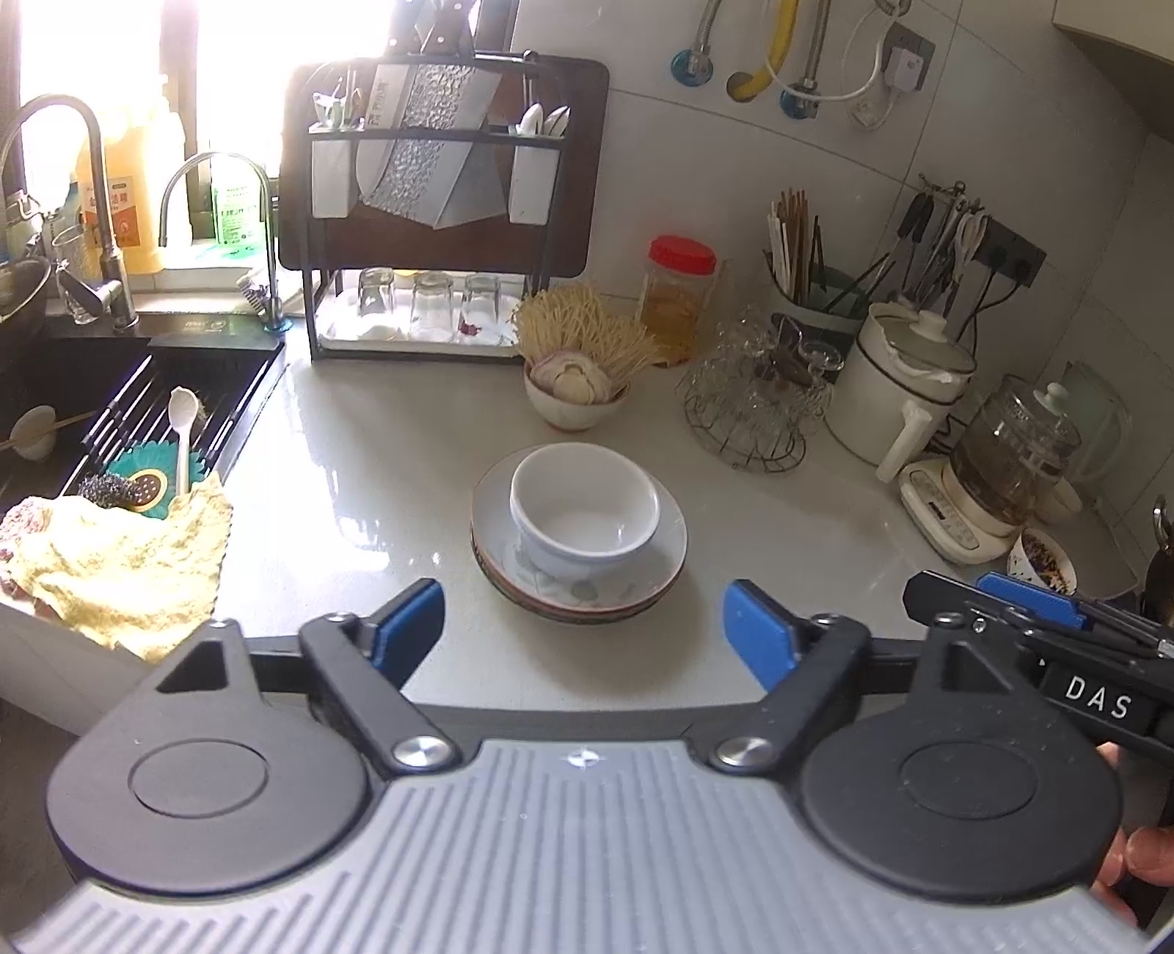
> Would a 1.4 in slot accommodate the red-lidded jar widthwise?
no
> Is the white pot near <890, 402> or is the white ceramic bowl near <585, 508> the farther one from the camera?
the white pot
